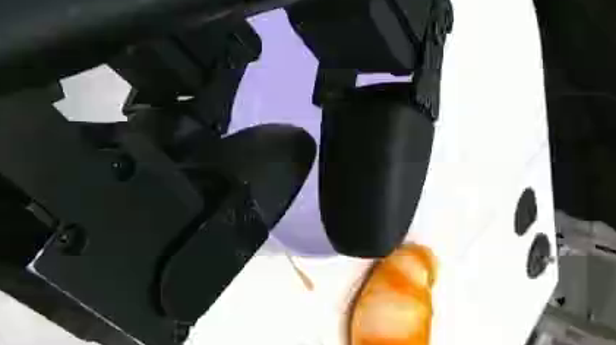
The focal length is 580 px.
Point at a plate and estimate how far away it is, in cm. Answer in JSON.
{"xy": [277, 78], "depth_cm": 33.3}
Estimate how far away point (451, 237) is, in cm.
52.9
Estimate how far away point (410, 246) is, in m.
0.46
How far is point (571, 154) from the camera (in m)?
1.05
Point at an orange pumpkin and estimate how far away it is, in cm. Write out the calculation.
Position in the image: (394, 313)
Edges: (350, 307), (431, 314)
Size in the image = sqrt((431 - 350)^2 + (314 - 307)^2) = 81 px
Actual size: about 6.2 cm
Distance from the camera = focal length * actual size / size in the image = 580 * 6.2 / 81 = 44.4 cm
